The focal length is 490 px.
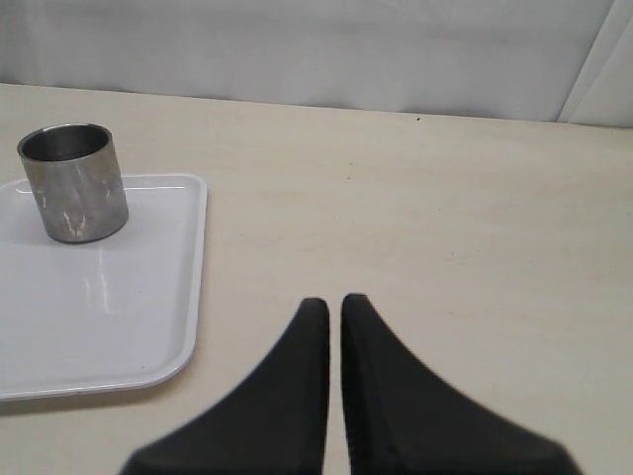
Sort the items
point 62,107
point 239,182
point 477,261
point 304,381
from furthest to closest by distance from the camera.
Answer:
point 62,107 > point 239,182 > point 477,261 > point 304,381

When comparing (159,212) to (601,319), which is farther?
(159,212)

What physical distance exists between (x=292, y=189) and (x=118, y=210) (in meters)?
0.175

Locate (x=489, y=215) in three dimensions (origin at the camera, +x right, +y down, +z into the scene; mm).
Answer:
(180, -2, 508)

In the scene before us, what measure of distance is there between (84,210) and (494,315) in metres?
0.348

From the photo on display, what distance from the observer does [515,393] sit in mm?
334

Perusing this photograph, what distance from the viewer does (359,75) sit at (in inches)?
27.67

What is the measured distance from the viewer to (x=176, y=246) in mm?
433

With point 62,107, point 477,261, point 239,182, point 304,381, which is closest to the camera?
point 304,381

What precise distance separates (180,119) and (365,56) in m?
0.270

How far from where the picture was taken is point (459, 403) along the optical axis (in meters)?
0.072

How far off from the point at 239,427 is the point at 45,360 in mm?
321

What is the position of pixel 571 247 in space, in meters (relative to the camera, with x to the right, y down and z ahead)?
(0.246, 0.029, 0.473)

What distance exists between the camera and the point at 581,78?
26.75 inches

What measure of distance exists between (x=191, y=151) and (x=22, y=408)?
339 mm

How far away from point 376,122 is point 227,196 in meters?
0.275

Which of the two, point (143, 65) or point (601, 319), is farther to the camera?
point (143, 65)

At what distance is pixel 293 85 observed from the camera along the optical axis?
717mm

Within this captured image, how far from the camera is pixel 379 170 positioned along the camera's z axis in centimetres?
57.0

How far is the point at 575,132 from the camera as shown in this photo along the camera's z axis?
0.702 m

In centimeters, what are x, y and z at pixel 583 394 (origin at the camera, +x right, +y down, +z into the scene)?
(18.3, 12.1, 33.7)

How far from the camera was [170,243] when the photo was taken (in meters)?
0.436
